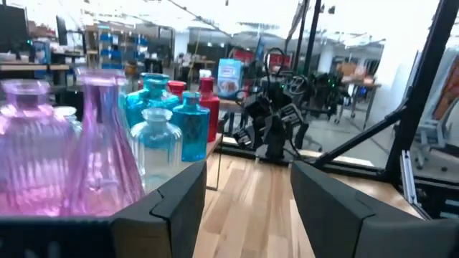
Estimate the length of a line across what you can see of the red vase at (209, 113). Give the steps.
Real span ≈ 12.7 cm
Edges: (208, 77), (211, 141)
Apparent span = √((211 − 208)² + (141 − 77)²) = 64 px
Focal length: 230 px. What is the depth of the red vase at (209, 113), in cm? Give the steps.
Distance from the camera = focal length × real span / apparent span = 230 × 12.7 / 64 = 45.6 cm
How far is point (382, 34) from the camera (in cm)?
418.7
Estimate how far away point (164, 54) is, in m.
4.592
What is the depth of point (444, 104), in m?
3.288
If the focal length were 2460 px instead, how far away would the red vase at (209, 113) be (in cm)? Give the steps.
Distance from the camera = focal length × real span / apparent span = 2460 × 12.7 / 64 = 488.2 cm
